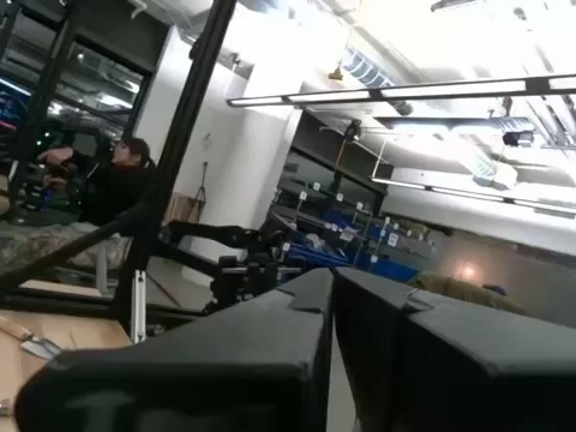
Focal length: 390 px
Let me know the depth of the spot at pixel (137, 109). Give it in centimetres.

468.4 centimetres

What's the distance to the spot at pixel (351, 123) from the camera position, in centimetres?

558.9 centimetres

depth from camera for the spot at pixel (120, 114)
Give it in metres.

4.634 metres

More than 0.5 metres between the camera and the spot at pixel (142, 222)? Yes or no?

Yes

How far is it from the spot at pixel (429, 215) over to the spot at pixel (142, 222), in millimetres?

5158 millimetres

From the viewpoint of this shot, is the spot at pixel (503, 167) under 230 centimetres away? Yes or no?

No

